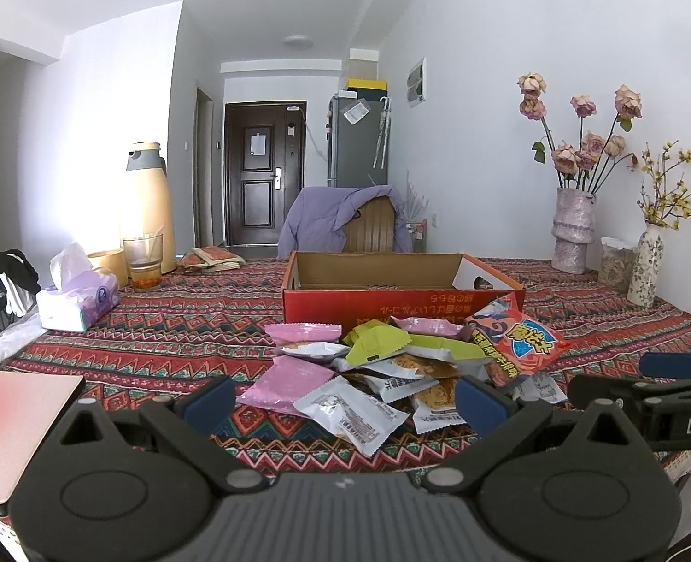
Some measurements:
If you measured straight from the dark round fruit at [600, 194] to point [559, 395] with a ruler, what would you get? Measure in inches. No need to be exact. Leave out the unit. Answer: Not found
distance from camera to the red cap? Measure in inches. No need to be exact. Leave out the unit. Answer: No red cap visible
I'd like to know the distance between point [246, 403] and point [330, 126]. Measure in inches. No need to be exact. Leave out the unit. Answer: 129
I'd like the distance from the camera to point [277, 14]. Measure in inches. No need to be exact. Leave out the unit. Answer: 102
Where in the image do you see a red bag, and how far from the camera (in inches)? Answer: [518, 341], 13 in
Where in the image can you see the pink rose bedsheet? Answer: Not in view
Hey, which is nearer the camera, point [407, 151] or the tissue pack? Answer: tissue pack
